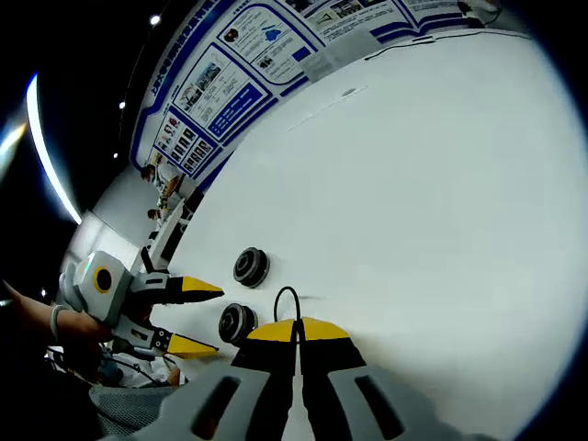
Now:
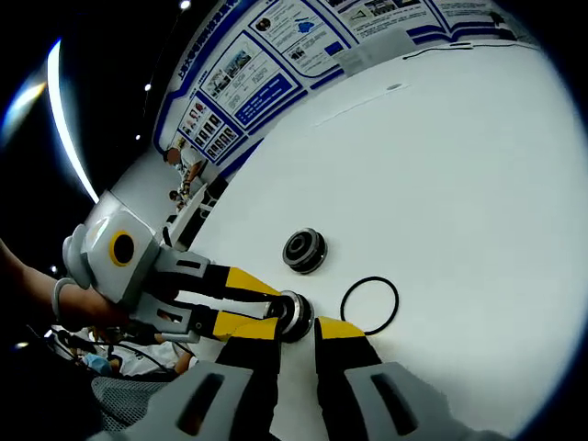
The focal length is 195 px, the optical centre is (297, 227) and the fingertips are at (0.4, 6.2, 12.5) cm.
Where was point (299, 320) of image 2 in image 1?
[242, 329]
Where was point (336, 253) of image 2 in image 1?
[279, 266]
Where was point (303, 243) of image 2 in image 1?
[247, 261]
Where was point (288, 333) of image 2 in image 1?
[235, 339]
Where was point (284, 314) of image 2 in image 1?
[231, 324]
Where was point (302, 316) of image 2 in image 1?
[245, 325]
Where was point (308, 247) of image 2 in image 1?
[251, 264]
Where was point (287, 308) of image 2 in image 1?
[233, 318]
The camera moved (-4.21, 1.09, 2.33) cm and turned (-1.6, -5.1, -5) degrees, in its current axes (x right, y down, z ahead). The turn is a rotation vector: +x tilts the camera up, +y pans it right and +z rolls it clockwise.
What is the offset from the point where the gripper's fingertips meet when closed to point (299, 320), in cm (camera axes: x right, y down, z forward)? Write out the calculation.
In image 1: (242, 329)
Lens distortion: too large to triangulate
Depth: about 13.3 cm
Right of the camera: about 0.2 cm
Down from the camera: about 6.9 cm
From the fingertips = (right, down, depth) - fingertips = (0.2, 6.9, 13.3) - (0.4, 6.2, 12.5) = (-0.2, 0.7, 0.8) cm
Between the fingers? maybe
